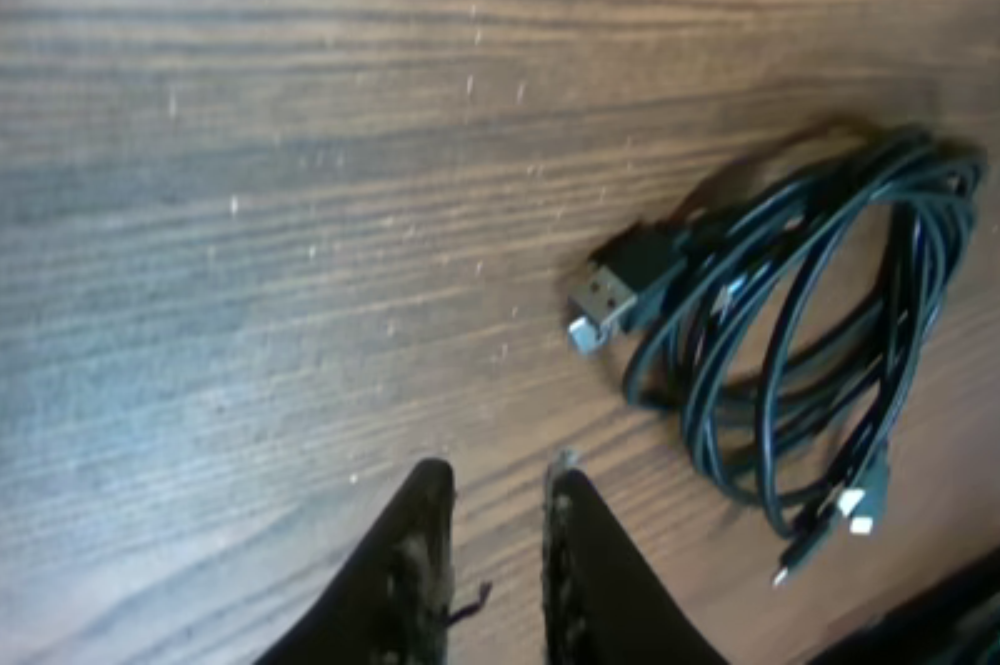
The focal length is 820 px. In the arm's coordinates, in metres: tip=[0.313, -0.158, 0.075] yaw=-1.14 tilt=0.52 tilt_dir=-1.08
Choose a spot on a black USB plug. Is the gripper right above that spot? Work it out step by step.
Black USB plug: at (638, 263)
Going straight down, the gripper lands at: (291, 228)
Offset right in the picture ≈ 0.083 m
Offset up in the picture ≈ -0.025 m
Picture right, in the arm's axes = (cos(yaw), sin(yaw)) = (cos(-1.14), sin(-1.14)) = (0.418, -0.909)
Picture up, in the arm's axes = (-sin(yaw), cos(yaw)) = (0.909, 0.418)
Move = offset right · picture right + offset up · picture up = 0.083 · (0.418, -0.909) + (-0.025) · (0.909, 0.418) = (0.012, -0.086) m
New position = tip + move = (0.313, -0.158) + (0.012, -0.086) = (0.325, -0.244) m
Length of the move = √(0.012² + (-0.086)²) = 0.087 m
Lined up (within 0.02 m)? 0.087 ≥ 0.02, so no
